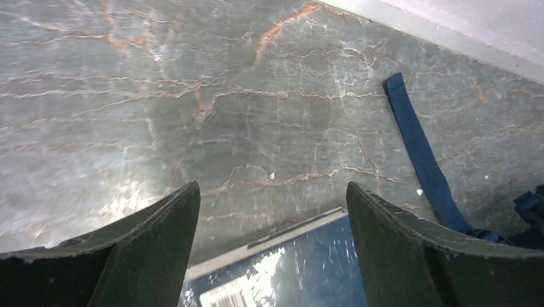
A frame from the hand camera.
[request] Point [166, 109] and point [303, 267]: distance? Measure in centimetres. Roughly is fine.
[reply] 16 cm
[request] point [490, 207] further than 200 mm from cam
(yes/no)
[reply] Yes
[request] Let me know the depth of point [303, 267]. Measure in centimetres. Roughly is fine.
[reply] 22 cm
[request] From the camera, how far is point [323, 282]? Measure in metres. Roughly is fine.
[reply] 0.22 m
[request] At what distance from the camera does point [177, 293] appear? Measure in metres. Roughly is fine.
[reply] 0.11 m
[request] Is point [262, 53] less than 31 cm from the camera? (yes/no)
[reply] Yes
